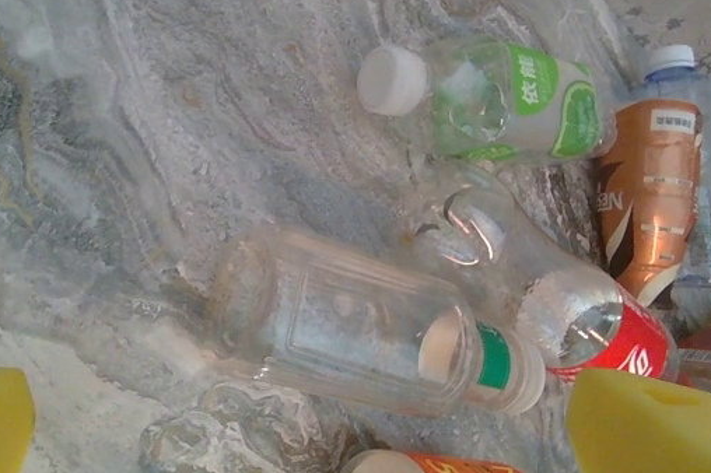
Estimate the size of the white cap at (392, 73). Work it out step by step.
Real span ≈ 3.2 cm
Edge pixels: (392, 46), (392, 115)
Span in the image = 115 - 46 = 69 px
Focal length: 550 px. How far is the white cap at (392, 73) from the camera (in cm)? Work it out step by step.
Distance = focal length × real span / span in the image = 550 × 3.2 / 69 = 25.5 cm
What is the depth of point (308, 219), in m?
0.265
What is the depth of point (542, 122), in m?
0.283
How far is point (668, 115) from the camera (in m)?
0.348
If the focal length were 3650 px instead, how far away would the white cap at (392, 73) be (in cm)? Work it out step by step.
Distance = focal length × real span / span in the image = 3650 × 3.2 / 69 = 169.3 cm
